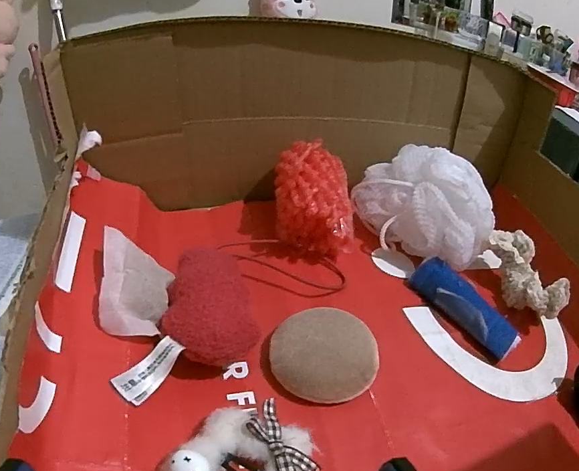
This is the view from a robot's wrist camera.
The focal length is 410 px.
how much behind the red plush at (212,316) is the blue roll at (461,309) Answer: ~4.7 centimeters
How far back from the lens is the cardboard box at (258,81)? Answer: ~25.8 centimeters
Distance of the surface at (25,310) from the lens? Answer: ~12.6 centimeters
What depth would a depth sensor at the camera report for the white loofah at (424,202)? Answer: ~25.2 centimeters
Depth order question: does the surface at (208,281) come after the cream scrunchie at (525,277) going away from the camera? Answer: nope
